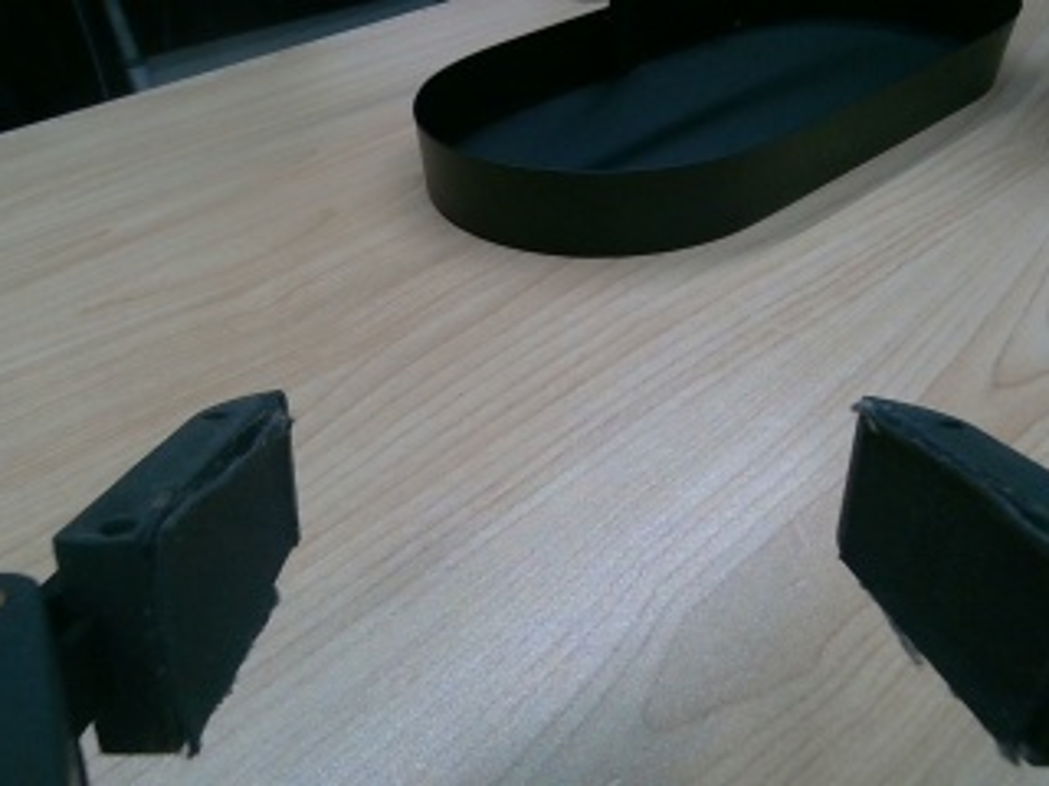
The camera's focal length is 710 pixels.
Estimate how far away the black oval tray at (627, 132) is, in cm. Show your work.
Real span ≈ 20.6 cm
Opposite edges: (417, 127), (926, 127)
Span in the image = 926 − 417 = 509 px
Distance = focal length × real span / span in the image = 710 × 20.6 / 509 = 28.7 cm
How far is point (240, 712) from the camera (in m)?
0.136
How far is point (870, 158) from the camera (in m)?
0.273
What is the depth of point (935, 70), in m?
0.273
